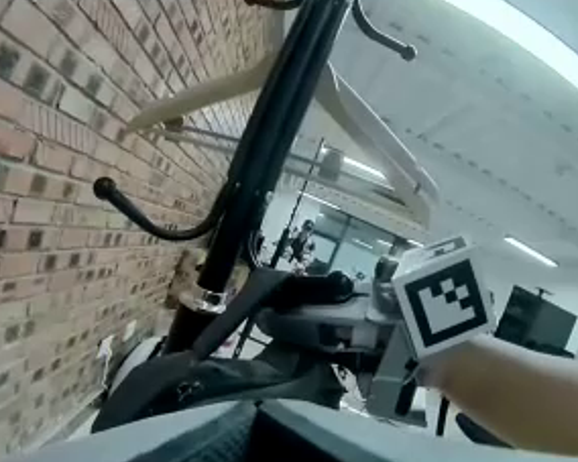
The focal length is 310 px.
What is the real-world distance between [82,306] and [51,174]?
492mm

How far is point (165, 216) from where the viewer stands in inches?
51.20

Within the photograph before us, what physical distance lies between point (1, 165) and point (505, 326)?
444.1cm

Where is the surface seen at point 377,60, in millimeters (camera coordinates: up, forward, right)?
(1586, 2666, 832)

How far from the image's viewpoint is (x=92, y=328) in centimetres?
94.0

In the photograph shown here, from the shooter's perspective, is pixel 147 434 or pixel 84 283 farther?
pixel 84 283

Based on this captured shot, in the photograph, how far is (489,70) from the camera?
213.6cm

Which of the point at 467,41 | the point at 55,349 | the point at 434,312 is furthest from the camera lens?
the point at 467,41

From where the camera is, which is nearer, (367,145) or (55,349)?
(367,145)

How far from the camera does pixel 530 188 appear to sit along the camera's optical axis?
343.2 centimetres

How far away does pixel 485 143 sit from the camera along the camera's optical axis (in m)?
3.111

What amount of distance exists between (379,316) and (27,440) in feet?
3.741

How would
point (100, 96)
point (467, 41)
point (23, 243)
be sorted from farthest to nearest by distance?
1. point (467, 41)
2. point (100, 96)
3. point (23, 243)

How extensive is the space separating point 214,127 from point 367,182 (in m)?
1.262

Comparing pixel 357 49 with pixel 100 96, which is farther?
pixel 357 49

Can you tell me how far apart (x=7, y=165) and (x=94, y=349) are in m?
0.868

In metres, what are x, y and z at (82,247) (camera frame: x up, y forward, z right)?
(-0.037, 0.739, -0.568)

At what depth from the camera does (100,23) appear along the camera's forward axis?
0.496 meters

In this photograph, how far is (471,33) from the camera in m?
1.891

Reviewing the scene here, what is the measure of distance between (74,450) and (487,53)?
9.344 feet

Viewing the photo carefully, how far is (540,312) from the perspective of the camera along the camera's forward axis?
313.6cm

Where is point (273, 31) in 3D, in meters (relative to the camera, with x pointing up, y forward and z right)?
(1.264, 1.785, -0.076)

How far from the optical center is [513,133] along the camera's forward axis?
8.812 feet
